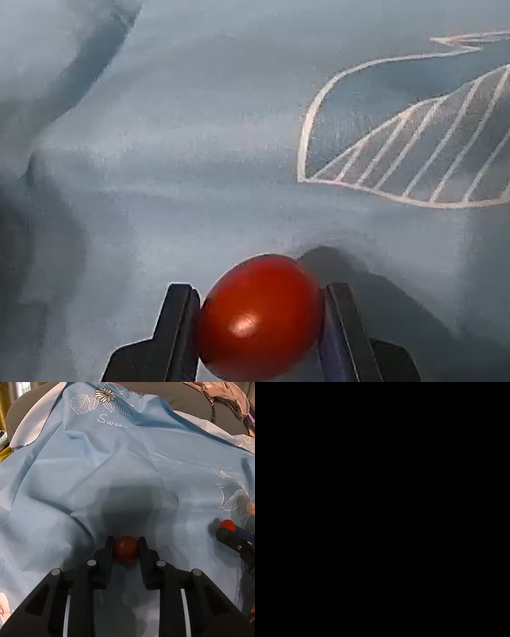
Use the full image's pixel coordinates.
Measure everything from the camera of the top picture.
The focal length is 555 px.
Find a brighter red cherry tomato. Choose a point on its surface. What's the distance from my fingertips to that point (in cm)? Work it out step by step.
Where the fingertips would meet: at (263, 310), depth ~ 12.9 cm
Brighter red cherry tomato: at (261, 332), depth ~ 10.6 cm
Forward = object depth - fingertip depth = 10.6 - 12.9 = -2.3 cm
Right of the fingertips ~ 0.0 cm
Down from the fingertips ~ -0.2 cm
Straight-line distance = sqrt(forward**2 + right**2 + down**2) = sqrt((-2.3)**2 + 0.0**2 + (-0.2)**2) = 2.3 cm
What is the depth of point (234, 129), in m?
0.14
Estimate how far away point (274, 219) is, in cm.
13.8
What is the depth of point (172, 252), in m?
0.15
